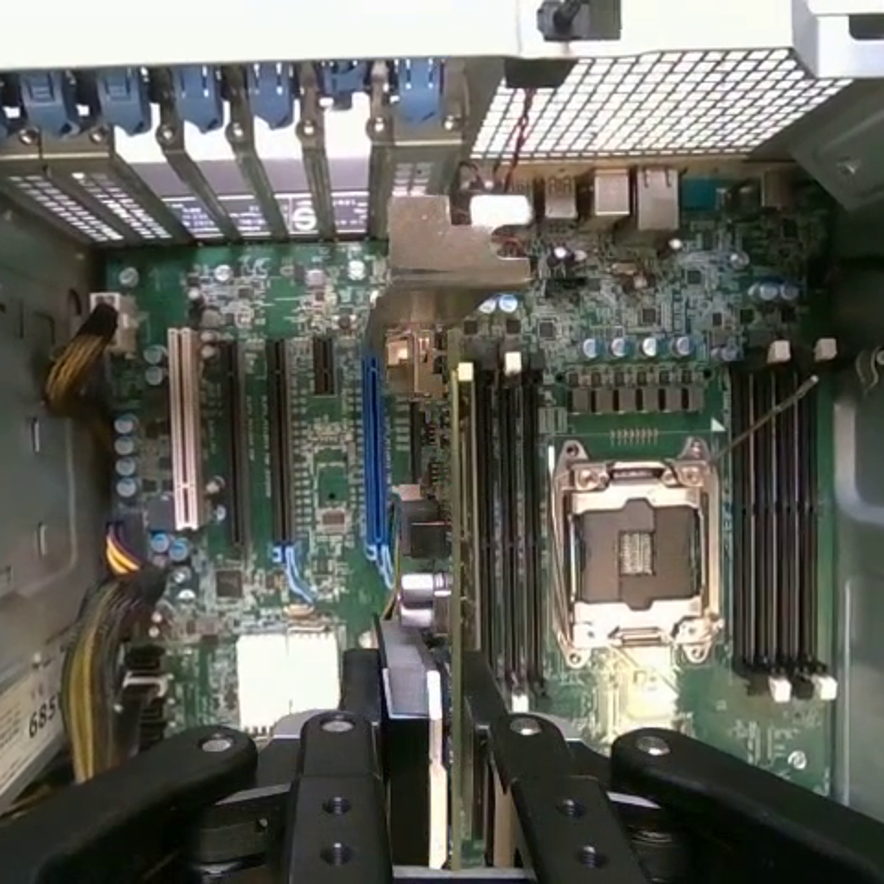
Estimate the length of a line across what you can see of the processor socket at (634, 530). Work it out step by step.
Real size ≈ 8.2 cm
Endpoints: (633, 461), (638, 645)
Size in pixels = √((638 - 633)² + (645 - 461)²) = 184 px
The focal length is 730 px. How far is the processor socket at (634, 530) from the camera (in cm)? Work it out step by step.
Distance = focal length · real size / size in pixels = 730 · 8.2 / 184 = 32.5 cm
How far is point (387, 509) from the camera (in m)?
0.310
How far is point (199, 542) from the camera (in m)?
0.322
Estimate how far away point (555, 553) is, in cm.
32.3
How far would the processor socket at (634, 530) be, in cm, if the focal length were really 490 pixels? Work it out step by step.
Distance = focal length · real size / size in pixels = 490 · 8.2 / 184 = 21.8 cm
